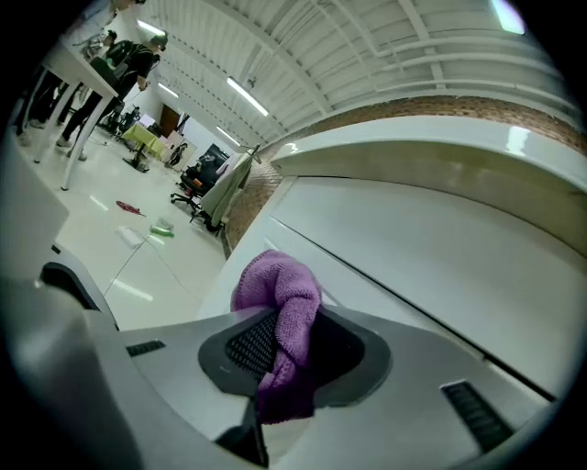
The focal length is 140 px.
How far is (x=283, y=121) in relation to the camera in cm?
279.8

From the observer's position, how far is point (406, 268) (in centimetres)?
7.8

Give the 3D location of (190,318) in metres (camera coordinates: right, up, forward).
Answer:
(-0.559, -0.432, 0.563)

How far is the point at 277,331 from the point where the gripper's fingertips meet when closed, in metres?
0.025

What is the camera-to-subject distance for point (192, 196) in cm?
217.5

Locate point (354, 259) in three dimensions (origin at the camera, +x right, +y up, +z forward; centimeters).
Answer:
(4.7, -1.9, 10.7)

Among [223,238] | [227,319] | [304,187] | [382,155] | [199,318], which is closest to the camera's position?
[227,319]

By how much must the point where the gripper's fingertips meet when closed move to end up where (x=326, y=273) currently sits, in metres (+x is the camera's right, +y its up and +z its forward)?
(0.034, 0.021, 0.011)

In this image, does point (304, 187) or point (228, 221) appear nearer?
point (304, 187)

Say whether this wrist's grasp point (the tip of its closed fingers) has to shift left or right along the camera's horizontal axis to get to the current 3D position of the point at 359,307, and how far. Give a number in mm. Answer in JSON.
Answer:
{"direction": "right", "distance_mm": 52}

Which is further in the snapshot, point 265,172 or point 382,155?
point 265,172

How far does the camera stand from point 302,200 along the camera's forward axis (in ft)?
0.642

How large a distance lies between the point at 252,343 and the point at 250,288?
4.4cm

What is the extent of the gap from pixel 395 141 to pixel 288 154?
161 millimetres

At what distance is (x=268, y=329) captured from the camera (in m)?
0.085

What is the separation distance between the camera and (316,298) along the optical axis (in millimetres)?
92

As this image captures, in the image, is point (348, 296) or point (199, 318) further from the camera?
point (199, 318)

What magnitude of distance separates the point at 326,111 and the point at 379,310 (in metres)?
2.828

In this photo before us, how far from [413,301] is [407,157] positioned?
0.102m

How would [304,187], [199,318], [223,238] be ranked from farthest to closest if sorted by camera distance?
[223,238]
[199,318]
[304,187]

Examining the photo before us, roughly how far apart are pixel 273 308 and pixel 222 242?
6.919 ft

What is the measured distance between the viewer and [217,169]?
232.3cm

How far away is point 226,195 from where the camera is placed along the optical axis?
1.719 metres

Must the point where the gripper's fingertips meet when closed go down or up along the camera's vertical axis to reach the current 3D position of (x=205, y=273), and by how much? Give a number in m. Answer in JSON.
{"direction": "down", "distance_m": 0.259}

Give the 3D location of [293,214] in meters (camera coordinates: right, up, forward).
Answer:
(-0.004, 0.031, 0.194)

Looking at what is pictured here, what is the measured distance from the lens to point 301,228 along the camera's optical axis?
16.9 cm

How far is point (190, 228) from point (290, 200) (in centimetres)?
191.8
